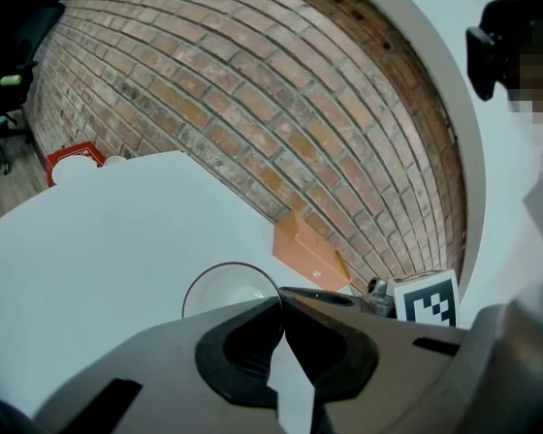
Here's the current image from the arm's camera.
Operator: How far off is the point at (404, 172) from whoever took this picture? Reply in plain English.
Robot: The distance from the camera to the point at (404, 172) comes out to 13.7 in.
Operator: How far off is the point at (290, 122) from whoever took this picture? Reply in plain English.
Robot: The distance from the camera to the point at (290, 122) comes out to 12.6 in.
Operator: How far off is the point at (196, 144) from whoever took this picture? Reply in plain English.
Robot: The distance from the camera to the point at (196, 144) comes out to 13.6 in.
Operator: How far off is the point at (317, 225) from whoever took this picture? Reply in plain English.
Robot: The distance from the camera to the point at (317, 225) comes out to 17.3 in.
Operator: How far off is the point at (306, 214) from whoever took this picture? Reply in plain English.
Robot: The distance from the camera to the point at (306, 214) comes out to 16.7 in.
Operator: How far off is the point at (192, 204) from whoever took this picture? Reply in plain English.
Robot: The distance from the camera to the point at (192, 204) comes out to 9.9 in.
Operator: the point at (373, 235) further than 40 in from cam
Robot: Nope.
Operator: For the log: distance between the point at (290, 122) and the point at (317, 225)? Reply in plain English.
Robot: The estimated distance from the point at (317, 225) to the point at (290, 122) is 11.6 in.
